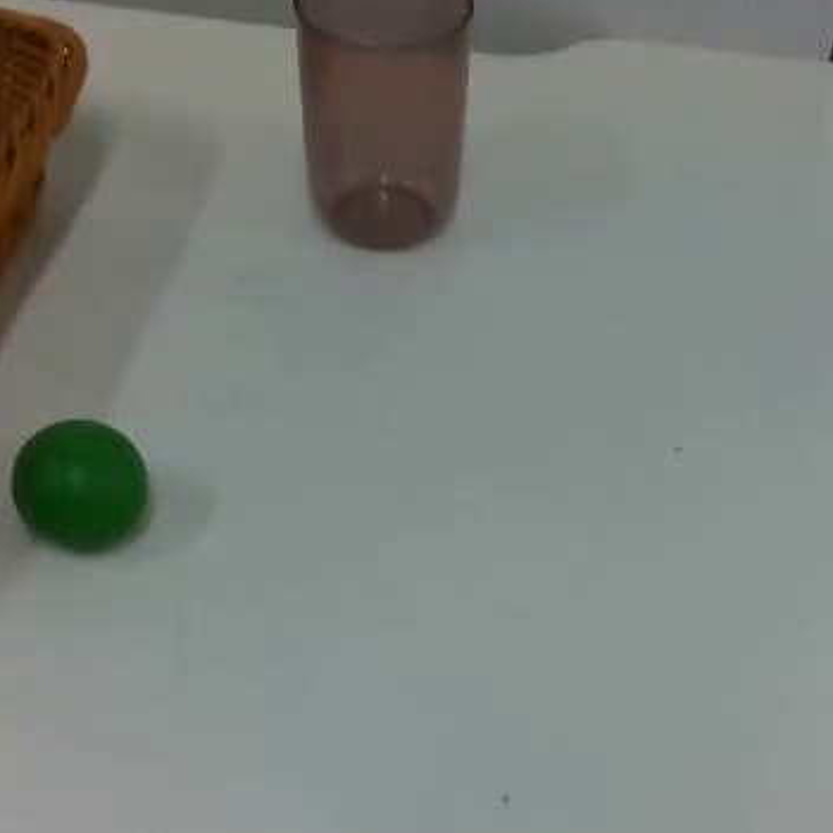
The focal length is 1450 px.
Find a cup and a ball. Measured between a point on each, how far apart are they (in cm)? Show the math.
Cup: pixel (384, 55), depth ≈ 53.8 cm
Ball: pixel (82, 477), depth ≈ 48.0 cm
Offset across the image ≈ 18.8 cm
Depth offset = 53.8 - 48.0 = 5.8 cm
Total distance = √(offset across the image² + depth offset²) = √(18.8² + 5.8²) = 19.7 cm
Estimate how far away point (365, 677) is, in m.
0.472
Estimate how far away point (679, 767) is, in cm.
45.5
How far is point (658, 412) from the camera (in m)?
0.561
